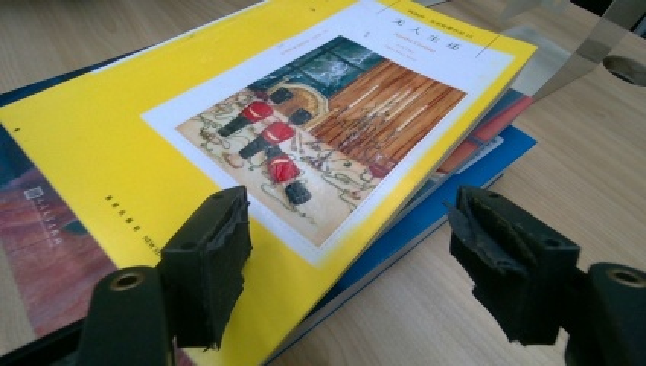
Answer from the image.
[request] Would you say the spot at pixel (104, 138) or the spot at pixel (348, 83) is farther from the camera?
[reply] The spot at pixel (348, 83).
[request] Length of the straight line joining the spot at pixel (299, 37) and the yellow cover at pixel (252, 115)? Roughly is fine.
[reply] 0.07 m.
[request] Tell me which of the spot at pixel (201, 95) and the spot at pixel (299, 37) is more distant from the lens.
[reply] The spot at pixel (299, 37).
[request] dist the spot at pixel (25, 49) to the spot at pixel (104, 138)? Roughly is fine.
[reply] 0.20 m.
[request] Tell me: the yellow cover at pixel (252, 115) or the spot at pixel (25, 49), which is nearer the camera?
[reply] The yellow cover at pixel (252, 115).
